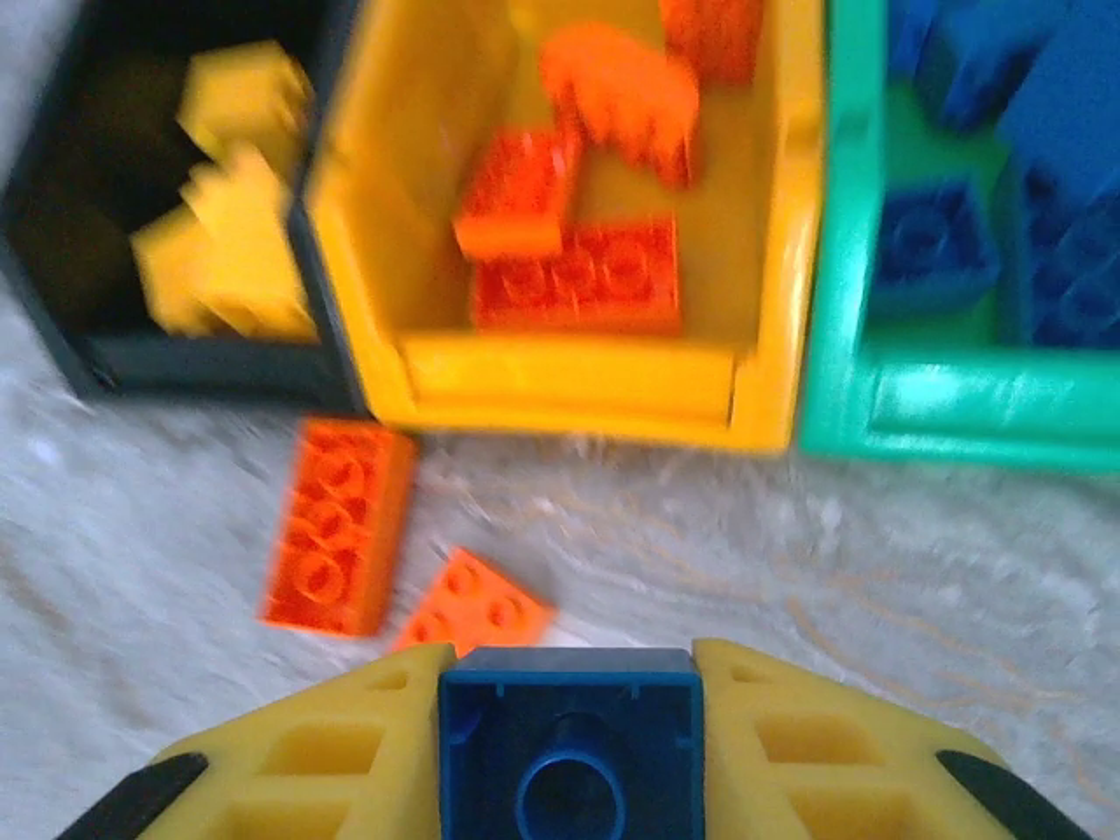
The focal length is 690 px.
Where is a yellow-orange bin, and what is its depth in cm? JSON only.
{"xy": [441, 70], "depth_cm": 21.1}
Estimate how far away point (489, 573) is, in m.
0.194
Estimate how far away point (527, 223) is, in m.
0.198
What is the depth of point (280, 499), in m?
0.242
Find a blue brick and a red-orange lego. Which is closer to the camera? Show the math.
Blue brick: pixel (938, 258), depth ≈ 18.4 cm
Red-orange lego: pixel (336, 552), depth ≈ 20.9 cm
Depths: 18.4 < 20.9
Closer to the camera: blue brick
